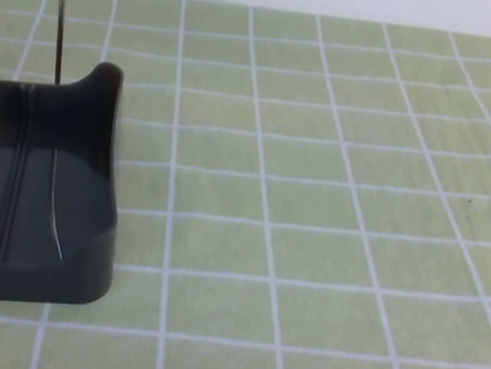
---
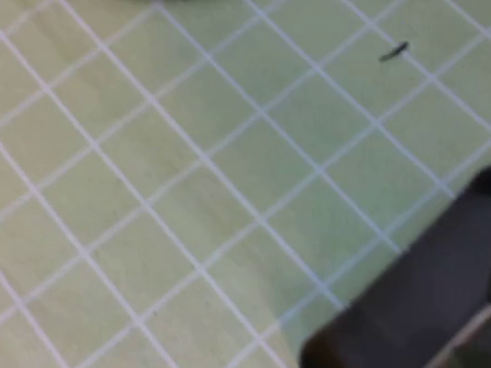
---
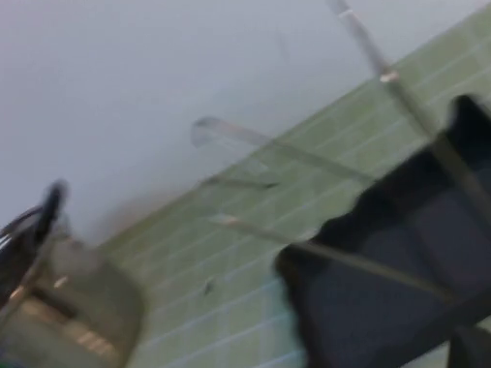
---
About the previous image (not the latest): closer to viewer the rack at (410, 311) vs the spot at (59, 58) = The rack at (410, 311)
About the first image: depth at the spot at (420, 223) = 422 millimeters
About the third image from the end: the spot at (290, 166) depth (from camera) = 441 millimeters
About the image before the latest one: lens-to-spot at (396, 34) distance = 379 millimeters
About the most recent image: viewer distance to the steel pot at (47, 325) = 520 millimeters
